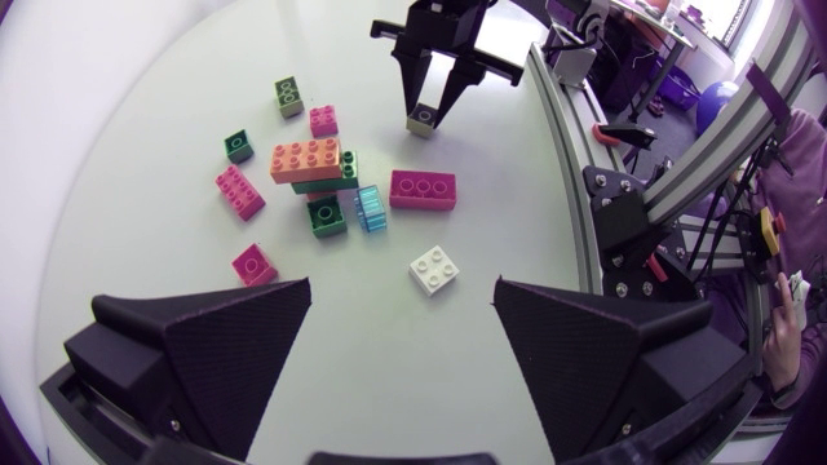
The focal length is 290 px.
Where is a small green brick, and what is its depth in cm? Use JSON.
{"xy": [328, 224], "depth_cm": 26.8}
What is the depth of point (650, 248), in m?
0.20
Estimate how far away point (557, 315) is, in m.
0.07
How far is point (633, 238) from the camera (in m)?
0.19
